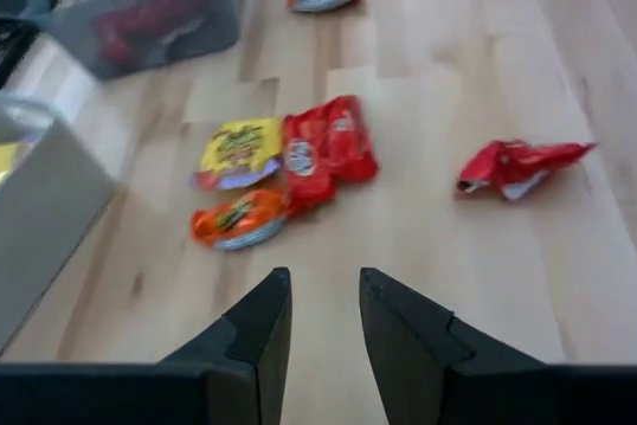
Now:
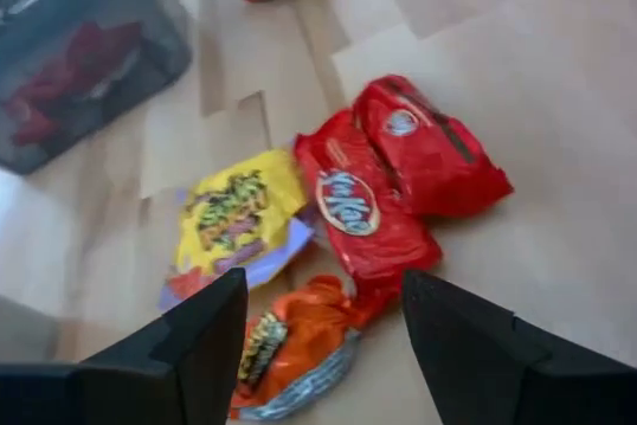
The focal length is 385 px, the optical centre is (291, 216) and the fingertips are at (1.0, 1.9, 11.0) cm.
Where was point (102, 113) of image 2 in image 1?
[166, 55]
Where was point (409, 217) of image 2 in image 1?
[328, 173]
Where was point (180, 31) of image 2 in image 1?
[236, 13]
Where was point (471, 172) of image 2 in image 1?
[360, 160]
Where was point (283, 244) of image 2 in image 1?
[261, 169]
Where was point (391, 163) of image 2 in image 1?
[329, 144]
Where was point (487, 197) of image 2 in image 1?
[364, 175]
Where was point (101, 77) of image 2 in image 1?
[173, 28]
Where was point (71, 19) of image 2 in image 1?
out of view
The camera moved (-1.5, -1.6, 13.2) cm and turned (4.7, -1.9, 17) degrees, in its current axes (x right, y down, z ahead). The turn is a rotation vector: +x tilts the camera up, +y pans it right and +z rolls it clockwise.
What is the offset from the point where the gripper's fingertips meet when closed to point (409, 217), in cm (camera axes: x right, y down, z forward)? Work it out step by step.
Match in image 1: (328, 173)
Lens distortion: small
With the camera's turn undone = (328, 173) rotated by (-4.7, 1.9, -17) degrees = (331, 193)
Shift in x = 331 - 409 = -78 px
Pixels from centre = 331 - 291 = 40 px
Depth = (focal length * move right - pixels from centre * move ahead) / shift = (385 * (-1.5) - 40 * 13.2) / (-78) = (-577.5 - 528) / (-78) = -1105.5 / (-78) = 14.2 cm
Right of the camera = (x - centre x) * depth / focal length = (409 - 291) * 14.2 / 385 = 4.4 cm
Down from the camera = (y - centre y) * depth / focal length = (217 - 216) * 14.2 / 385 = 0.0 cm
Offset = (right, down, depth) - fingertips = (4.4, 0.0, 14.2) - (1.0, 1.9, 11.0) = (3.4, -1.9, 3.2) cm
Between the fingers? no
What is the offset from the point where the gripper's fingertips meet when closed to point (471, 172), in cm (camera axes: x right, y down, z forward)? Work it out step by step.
Match in image 1: (360, 160)
Lens distortion: small
With the camera's turn undone = (360, 160) rotated by (-4.7, 1.9, -17) degrees = (358, 172)
Shift in x = 358 - 471 = -113 px
Pixels from centre = 358 - 291 = 67 px
Depth = (focal length * move right - pixels from centre * move ahead) / shift = (385 * (-1.5) - 67 * 13.2) / (-113) = (-577.5 - 884.4) / (-113) = -1461.9 / (-113) = 12.9 cm
Right of the camera = (x - centre x) * depth / focal length = (471 - 291) * 12.9 / 385 = 6.0 cm
Down from the camera = (y - centre y) * depth / focal length = (172 - 216) * 12.9 / 385 = -1.5 cm
Offset = (right, down, depth) - fingertips = (6.0, -1.5, 12.9) - (1.0, 1.9, 11.0) = (5.0, -3.4, 1.9) cm
Between the fingers? no
